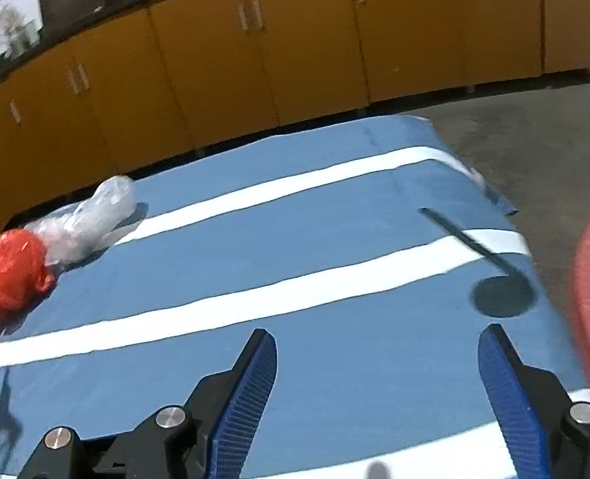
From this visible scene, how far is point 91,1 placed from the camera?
5.432 ft

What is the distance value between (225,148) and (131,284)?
4.834 ft

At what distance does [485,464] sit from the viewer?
0.142 meters

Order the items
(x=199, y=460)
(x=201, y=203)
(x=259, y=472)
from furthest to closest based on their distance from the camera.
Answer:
(x=201, y=203), (x=259, y=472), (x=199, y=460)

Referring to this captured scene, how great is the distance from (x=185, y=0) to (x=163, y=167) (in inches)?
28.82

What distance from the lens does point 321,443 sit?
0.583ft

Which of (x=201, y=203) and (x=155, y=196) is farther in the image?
(x=155, y=196)

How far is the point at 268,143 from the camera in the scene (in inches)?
17.75

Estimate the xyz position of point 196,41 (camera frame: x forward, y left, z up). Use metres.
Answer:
(1.401, 0.401, 0.731)

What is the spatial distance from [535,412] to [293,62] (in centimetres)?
157.1

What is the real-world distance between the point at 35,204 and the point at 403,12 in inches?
74.81

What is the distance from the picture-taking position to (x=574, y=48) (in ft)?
4.481

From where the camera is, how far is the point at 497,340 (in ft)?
0.304

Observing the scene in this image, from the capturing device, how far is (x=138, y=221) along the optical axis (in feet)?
1.313

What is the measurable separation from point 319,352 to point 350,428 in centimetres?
5.1

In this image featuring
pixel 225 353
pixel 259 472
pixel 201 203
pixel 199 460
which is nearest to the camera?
pixel 199 460

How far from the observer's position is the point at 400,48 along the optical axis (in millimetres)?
1433

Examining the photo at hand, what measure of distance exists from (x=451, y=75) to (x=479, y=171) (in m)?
0.571

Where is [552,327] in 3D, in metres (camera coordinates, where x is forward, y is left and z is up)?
(0.180, -0.131, -0.047)

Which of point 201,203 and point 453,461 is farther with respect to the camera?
point 201,203

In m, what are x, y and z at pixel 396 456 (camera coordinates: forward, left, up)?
(0.160, -0.041, -0.097)

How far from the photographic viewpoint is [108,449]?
2.98 inches

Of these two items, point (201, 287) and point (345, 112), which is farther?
point (345, 112)
